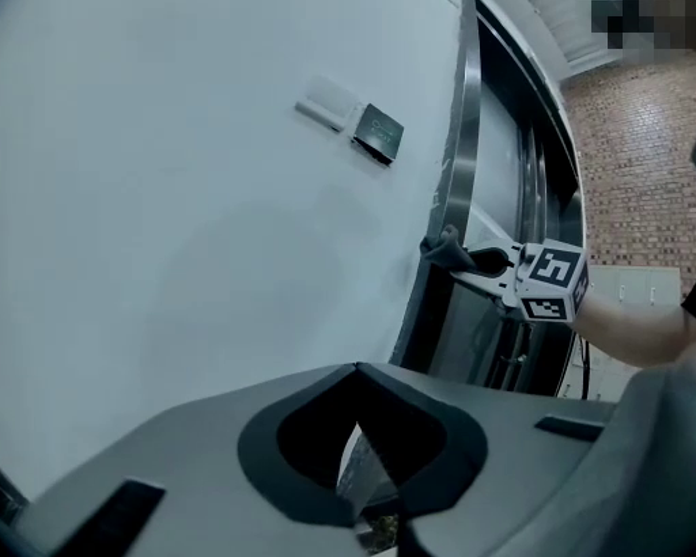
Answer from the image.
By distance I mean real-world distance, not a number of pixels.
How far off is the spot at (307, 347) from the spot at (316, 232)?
Around 17.5 centimetres.
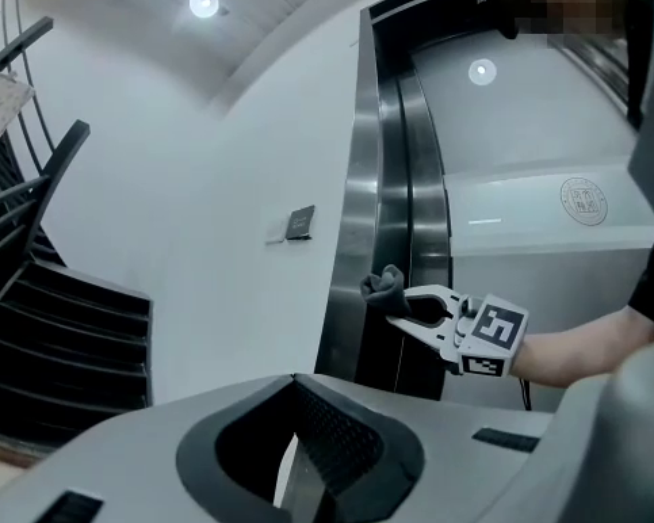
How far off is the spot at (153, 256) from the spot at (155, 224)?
Around 36.6 centimetres.
